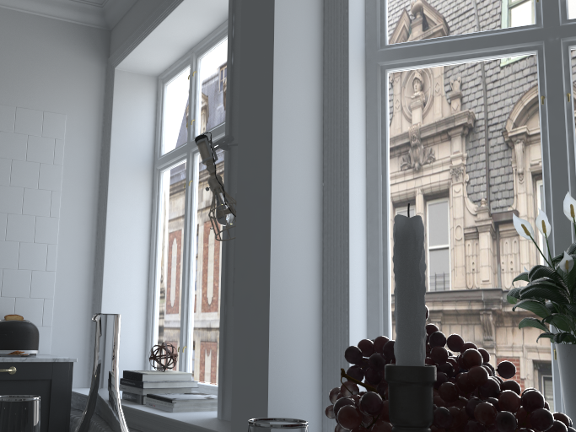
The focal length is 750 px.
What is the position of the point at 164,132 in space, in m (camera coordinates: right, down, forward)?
(-0.82, -0.55, 4.89)

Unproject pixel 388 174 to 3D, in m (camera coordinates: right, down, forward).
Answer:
(0.39, -0.16, 2.89)

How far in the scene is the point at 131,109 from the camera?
16.0 ft

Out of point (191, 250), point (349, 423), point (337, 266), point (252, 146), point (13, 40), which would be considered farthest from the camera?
point (13, 40)

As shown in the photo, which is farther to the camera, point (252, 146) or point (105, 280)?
point (105, 280)

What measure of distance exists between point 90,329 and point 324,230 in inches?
97.8

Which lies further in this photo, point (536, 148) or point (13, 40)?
point (13, 40)

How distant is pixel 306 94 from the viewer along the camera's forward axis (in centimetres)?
262

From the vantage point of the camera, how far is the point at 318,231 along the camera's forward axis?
2634mm

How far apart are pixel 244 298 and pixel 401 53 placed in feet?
3.95

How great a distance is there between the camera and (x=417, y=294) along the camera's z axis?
0.66m

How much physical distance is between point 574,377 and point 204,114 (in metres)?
2.72

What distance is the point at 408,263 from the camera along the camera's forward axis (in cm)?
66

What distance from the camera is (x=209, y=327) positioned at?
4.01 m

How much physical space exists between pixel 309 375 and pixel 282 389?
0.60 ft

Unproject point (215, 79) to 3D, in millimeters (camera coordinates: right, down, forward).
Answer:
(-415, -778, 4249)

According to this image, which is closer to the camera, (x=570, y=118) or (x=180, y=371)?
(x=570, y=118)

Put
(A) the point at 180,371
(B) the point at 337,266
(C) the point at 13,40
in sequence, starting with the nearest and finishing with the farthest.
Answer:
(B) the point at 337,266
(A) the point at 180,371
(C) the point at 13,40

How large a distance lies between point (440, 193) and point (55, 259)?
8.85 feet

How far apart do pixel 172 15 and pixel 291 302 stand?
2.20 m

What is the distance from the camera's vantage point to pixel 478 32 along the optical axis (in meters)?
2.83

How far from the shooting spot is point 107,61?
16.1ft

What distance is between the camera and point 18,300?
444 cm
